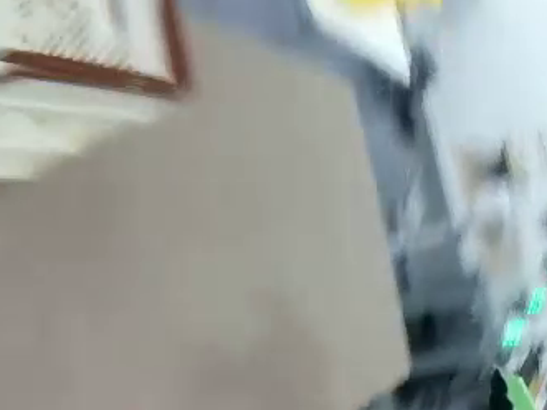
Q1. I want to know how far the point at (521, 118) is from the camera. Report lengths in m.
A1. approximately 3.64 meters

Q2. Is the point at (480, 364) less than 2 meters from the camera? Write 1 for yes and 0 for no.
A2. 0

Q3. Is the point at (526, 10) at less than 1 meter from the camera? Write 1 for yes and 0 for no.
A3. 0

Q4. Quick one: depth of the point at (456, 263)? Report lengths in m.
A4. approximately 3.01 meters

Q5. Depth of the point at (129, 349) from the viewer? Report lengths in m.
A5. approximately 0.57 meters

